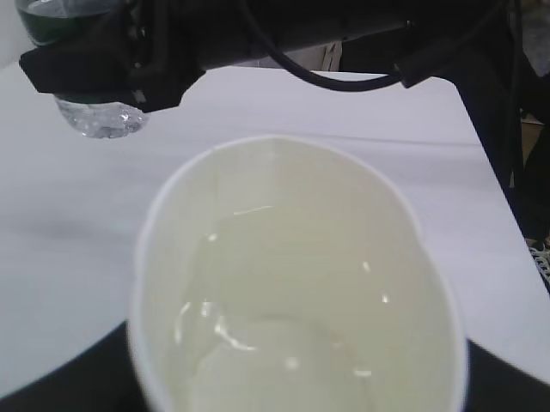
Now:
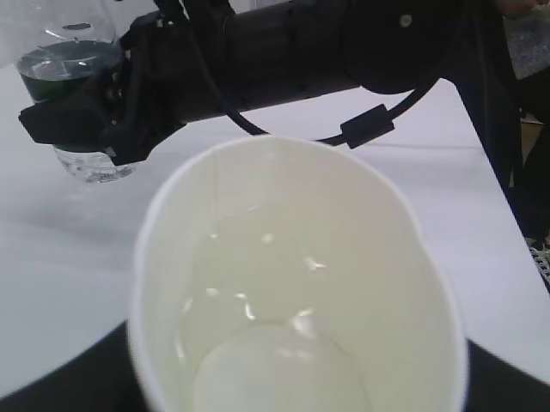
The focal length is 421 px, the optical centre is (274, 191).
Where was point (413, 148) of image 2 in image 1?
[413, 148]
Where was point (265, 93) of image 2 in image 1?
moved
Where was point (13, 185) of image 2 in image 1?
[15, 188]
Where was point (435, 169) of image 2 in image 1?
[435, 169]
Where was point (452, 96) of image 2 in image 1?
[452, 95]
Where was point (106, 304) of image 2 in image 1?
[109, 306]
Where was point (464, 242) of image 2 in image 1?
[464, 242]
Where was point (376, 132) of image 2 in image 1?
moved
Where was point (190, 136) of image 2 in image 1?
[191, 138]
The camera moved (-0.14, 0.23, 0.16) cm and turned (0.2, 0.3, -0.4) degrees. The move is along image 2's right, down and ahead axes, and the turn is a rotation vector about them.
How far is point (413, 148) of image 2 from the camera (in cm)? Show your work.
Match in image 1: (413, 148)
Lens distortion: small
Corrected for the turn = (413, 148) rotated by (-0.2, -0.3, 0.4) degrees = (411, 151)
Shift in y = 151 - 148 = 3 px, too small to triangulate
Depth ≈ 38.2 cm
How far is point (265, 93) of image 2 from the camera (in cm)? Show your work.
Match in image 1: it moved, so can't triangulate
Depth ≈ 22.6 cm
